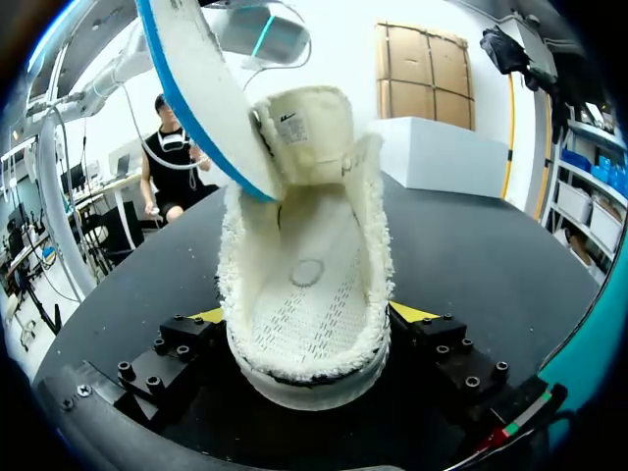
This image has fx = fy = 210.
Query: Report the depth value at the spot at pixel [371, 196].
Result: Approximately 9.5cm
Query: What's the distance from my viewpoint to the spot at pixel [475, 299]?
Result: Approximately 11.6cm
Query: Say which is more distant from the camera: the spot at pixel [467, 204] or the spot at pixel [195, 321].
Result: The spot at pixel [467, 204]
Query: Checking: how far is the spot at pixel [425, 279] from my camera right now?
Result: Approximately 14.4cm
